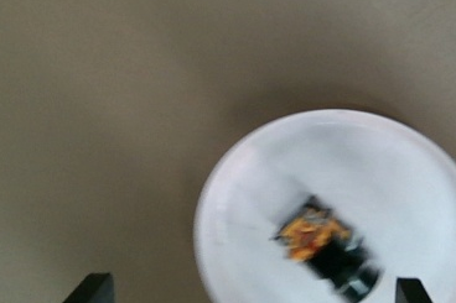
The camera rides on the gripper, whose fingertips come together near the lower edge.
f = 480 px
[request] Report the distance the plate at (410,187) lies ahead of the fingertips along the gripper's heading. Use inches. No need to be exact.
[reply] Close to 6 in.
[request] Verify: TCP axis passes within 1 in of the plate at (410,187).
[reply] No
